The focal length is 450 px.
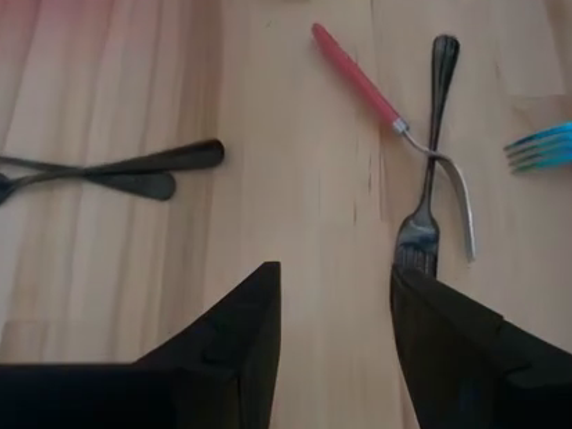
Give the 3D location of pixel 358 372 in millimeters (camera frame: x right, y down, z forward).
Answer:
(41, 90, 253)

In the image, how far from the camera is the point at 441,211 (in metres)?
0.282

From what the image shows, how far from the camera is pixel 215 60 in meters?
0.327

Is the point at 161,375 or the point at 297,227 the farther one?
the point at 297,227

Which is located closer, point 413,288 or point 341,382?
point 413,288

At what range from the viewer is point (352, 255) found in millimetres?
275

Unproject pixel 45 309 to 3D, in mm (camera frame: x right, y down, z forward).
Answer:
(-143, 57, 273)

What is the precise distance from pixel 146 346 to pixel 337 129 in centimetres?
18.2

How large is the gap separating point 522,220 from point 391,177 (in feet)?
0.286

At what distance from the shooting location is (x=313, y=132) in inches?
11.98

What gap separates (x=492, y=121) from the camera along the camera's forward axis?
30.1 centimetres

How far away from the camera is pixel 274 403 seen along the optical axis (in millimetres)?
249

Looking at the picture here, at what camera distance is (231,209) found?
0.289m

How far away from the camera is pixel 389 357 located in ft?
0.835

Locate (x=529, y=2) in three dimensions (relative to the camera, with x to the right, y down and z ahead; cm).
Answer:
(18.8, -16.4, 33.3)

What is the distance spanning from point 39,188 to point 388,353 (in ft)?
0.802

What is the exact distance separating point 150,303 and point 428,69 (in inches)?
9.68

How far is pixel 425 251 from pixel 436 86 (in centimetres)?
12.1

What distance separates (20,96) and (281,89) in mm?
186

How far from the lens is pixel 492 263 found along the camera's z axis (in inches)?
10.60

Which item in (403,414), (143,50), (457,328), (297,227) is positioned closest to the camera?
(457,328)

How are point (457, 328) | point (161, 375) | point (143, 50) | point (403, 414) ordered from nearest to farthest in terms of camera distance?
point (161, 375) → point (457, 328) → point (403, 414) → point (143, 50)
